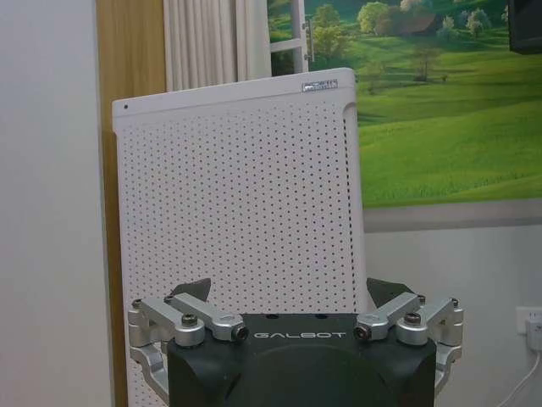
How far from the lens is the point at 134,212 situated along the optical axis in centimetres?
75.3

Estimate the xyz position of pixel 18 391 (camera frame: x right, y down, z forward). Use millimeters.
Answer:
(-651, 465, 849)

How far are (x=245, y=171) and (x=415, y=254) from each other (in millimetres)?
709

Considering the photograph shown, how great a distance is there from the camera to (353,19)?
1136 millimetres

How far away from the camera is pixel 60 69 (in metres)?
0.827

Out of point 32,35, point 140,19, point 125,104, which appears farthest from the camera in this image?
point 140,19

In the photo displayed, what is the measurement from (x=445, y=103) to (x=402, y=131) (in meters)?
0.159

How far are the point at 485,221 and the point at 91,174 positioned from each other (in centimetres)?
115.4

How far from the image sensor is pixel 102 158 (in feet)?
2.643

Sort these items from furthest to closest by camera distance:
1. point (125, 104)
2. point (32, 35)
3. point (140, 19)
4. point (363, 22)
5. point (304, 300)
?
point (363, 22) > point (140, 19) > point (32, 35) > point (125, 104) > point (304, 300)

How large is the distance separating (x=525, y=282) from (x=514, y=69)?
66.9 centimetres

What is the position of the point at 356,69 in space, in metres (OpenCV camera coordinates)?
(0.285, -0.477, 1.133)

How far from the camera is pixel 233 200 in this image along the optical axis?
2.300 feet

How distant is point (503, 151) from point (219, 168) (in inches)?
35.79

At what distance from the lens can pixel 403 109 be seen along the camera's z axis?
1.104 metres

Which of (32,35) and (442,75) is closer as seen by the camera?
(32,35)

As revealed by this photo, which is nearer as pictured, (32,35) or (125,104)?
(125,104)

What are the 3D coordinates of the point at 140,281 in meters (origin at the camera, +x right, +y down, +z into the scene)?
(-0.299, 0.164, 0.750)

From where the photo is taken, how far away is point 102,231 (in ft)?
2.622

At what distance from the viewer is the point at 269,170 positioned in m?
0.684

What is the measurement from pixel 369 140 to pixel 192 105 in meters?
0.648

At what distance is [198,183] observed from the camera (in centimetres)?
71.8

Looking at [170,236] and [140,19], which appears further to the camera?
[140,19]
